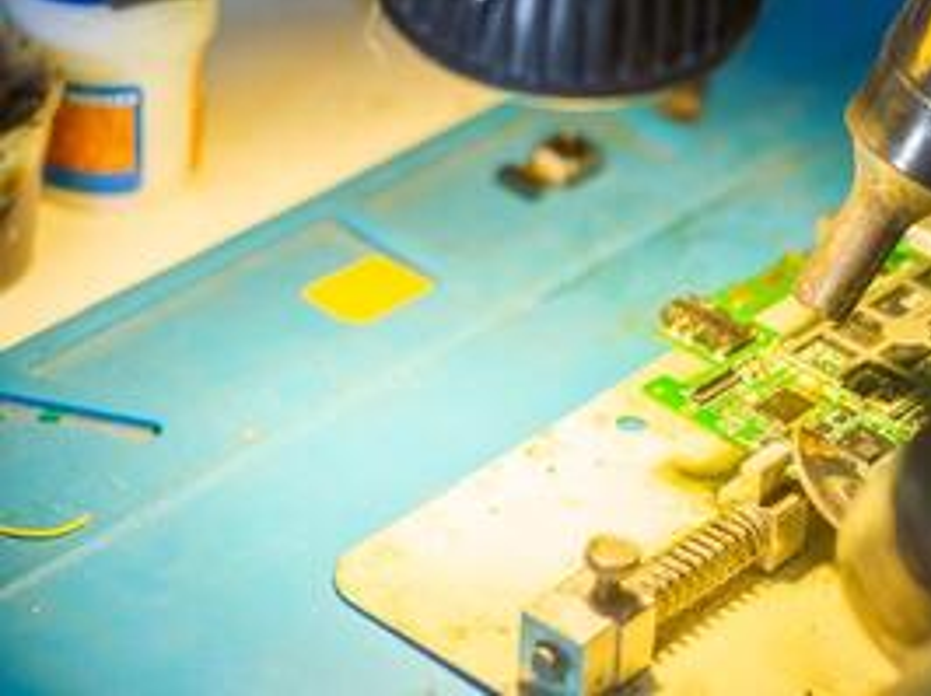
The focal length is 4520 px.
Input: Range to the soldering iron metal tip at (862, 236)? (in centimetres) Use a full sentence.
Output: Looking through the camera, the soldering iron metal tip at (862, 236) is about 61.5 cm away.
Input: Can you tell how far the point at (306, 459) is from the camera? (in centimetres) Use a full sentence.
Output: The distance from the camera to the point at (306, 459) is 67.2 cm.
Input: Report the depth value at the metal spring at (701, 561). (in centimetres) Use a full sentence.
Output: The camera sees the metal spring at (701, 561) at a depth of 64.0 cm.
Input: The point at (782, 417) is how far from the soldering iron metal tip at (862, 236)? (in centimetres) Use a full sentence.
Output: The 3D distance between the soldering iron metal tip at (862, 236) and the point at (782, 417) comes to 6.2 cm.
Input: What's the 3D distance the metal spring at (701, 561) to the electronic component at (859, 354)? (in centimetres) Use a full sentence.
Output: The metal spring at (701, 561) and the electronic component at (859, 354) are 5.6 cm apart.
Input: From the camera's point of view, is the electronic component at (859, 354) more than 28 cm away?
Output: Yes.
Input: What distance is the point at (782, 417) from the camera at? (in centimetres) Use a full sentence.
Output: In this image, the depth of the point at (782, 417) is roughly 67.1 cm.
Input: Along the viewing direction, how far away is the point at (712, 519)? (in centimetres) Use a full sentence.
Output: Along the camera's viewing axis, the point at (712, 519) is 65.3 cm out.
